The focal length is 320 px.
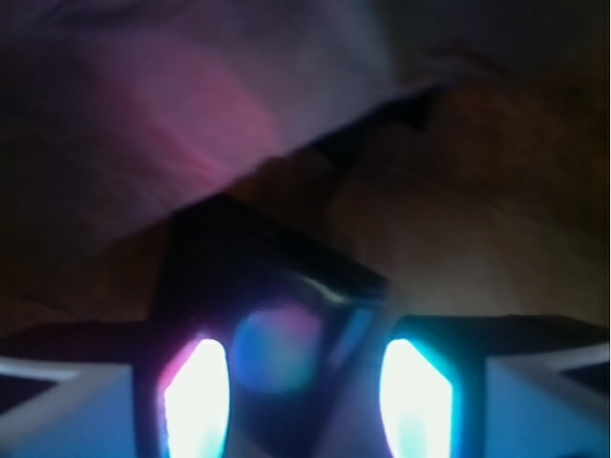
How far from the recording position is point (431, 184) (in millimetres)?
102

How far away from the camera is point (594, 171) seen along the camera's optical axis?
0.294 ft

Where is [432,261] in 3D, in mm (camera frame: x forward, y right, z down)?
(94, 43, 9)

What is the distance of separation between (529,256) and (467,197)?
0.025 meters

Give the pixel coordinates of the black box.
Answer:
(257,277)

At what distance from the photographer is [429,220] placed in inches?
3.87

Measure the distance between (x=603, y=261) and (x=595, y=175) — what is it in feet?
0.092

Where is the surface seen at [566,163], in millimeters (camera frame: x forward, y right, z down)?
(93, 88, -22)

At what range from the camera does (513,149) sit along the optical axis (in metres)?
0.098

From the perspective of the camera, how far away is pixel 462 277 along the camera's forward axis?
0.298ft

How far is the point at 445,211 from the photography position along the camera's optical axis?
0.098 metres

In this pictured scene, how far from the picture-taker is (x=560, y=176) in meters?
0.092

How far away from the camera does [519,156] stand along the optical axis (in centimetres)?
9.7
